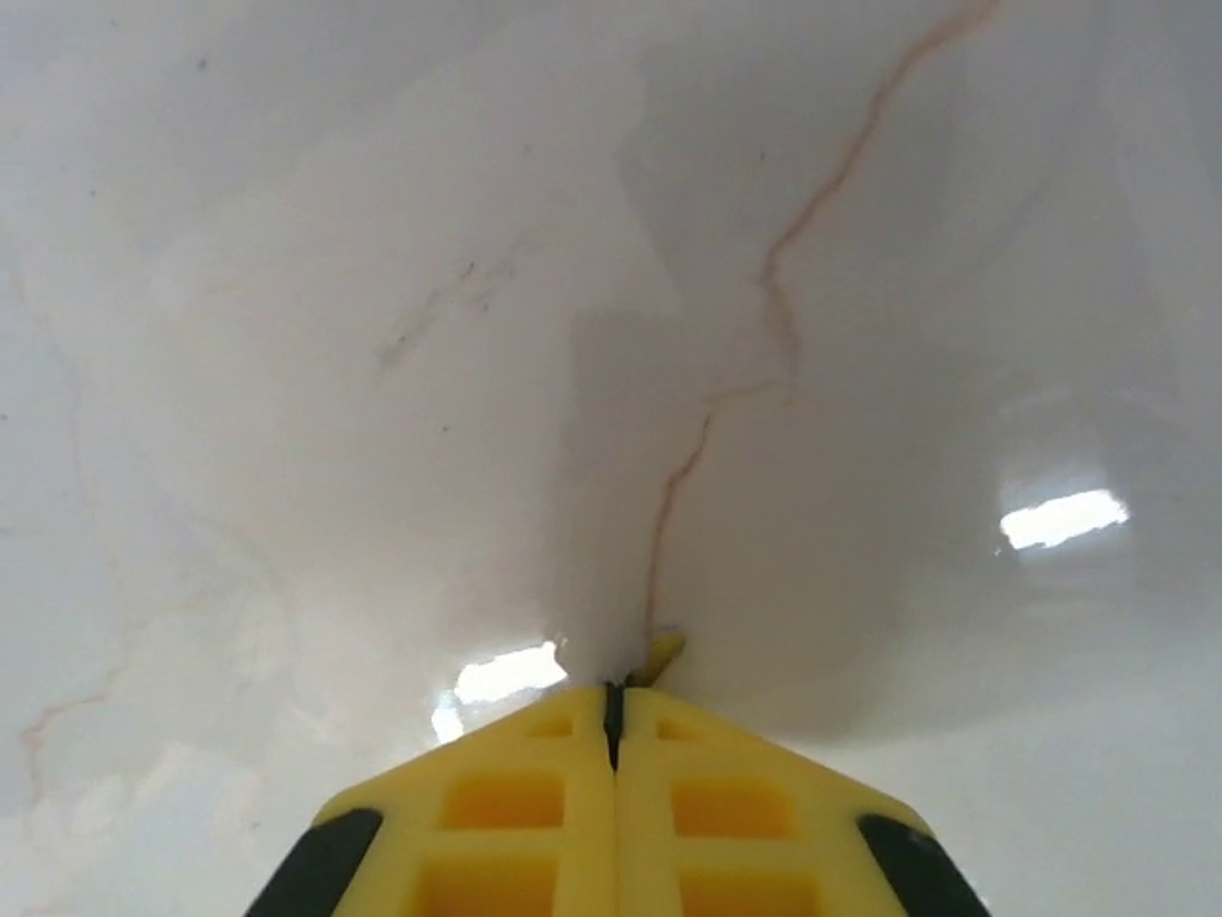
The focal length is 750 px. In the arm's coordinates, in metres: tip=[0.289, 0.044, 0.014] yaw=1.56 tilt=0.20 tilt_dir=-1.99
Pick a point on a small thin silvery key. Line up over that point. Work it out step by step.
Small thin silvery key: pixel (659, 656)
Spot straight below the gripper: (622, 709)
Error right in the picture ≈ 0.005 m
Error up in the picture ≈ 0.009 m
Picture right, in the arm's axes = (cos(yaw), sin(yaw)) = (cos(1.56), sin(1.56)) = (0.011, 1.000)
Picture up, in the arm's axes = (-sin(yaw), cos(yaw)) = (-1.000, 0.011)
Move = error right × picture right + error up × picture up = 0.005 × (0.011, 1.000) + 0.009 × (-1.000, 0.011) = (-0.009, 0.005) m
Target = tip + move = (0.289, 0.044) + (-0.009, 0.005) = (0.280, 0.049) m
Distance to move = √((-0.009)² + 0.005²) = 0.010 m
Lined up before the move (within 0.02 m)? 0.010 < 0.02, so yes
